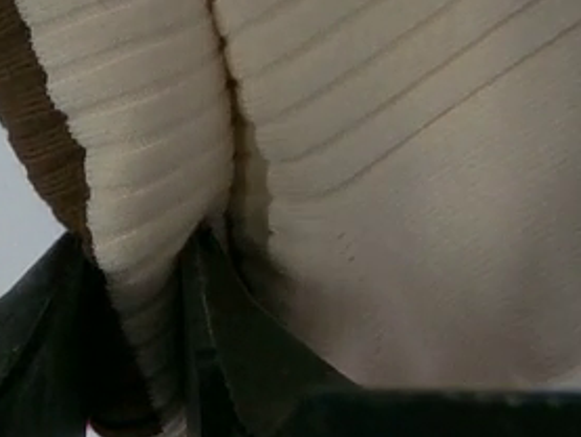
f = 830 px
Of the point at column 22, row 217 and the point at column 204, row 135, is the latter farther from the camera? no
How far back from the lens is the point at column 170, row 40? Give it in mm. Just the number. 113
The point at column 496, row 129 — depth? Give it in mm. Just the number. 117
